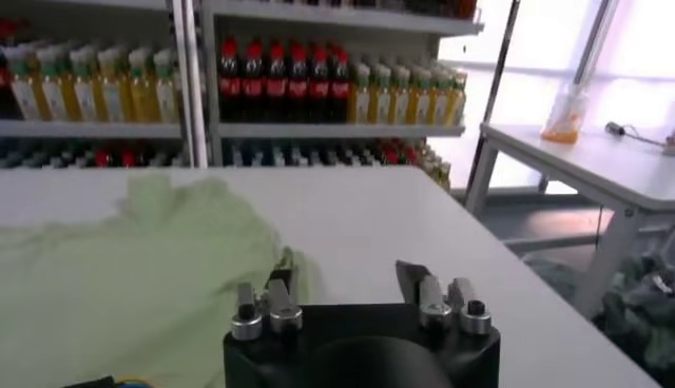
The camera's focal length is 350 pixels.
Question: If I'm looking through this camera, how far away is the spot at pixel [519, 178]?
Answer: 238.2 centimetres.

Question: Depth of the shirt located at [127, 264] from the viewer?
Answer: 38.0 centimetres.

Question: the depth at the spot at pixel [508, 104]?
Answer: 204.7 centimetres.

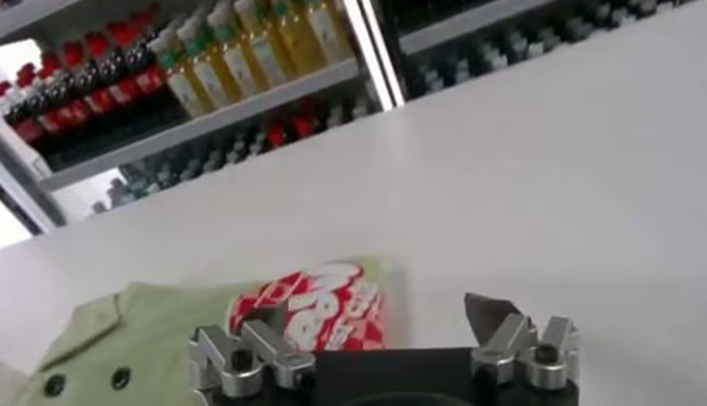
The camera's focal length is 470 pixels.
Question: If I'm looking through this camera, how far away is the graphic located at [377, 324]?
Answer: 27.7 centimetres.

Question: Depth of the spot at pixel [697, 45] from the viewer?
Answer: 40.1 centimetres.

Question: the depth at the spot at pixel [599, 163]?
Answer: 32.5 centimetres.

